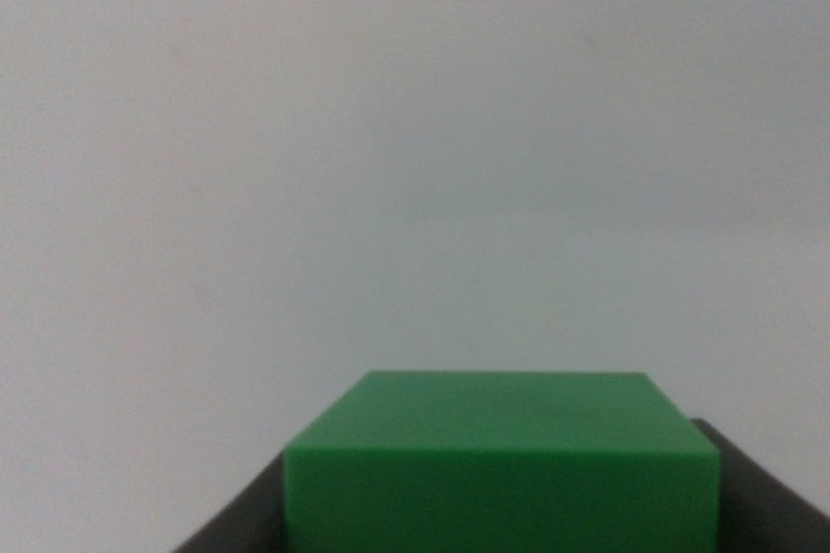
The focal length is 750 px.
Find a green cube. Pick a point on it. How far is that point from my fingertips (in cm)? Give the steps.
Where the fingertips would meet: at (506, 493), depth ≈ 11.9 cm
Green cube: at (487, 482), depth ≈ 9.3 cm
Ahead = object depth − fingertip depth = 9.3 − 11.9 = -2.6 cm
Right of the fingertips ≈ -0.3 cm
Down from the fingertips ≈ -0.8 cm
Total distance = √(ahead² + right² + down²) = √((-2.6)² + (-0.3)² + (-0.8)²) = 2.7 cm
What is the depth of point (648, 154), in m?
0.217
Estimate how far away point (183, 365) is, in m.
0.215
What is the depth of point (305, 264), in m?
0.215
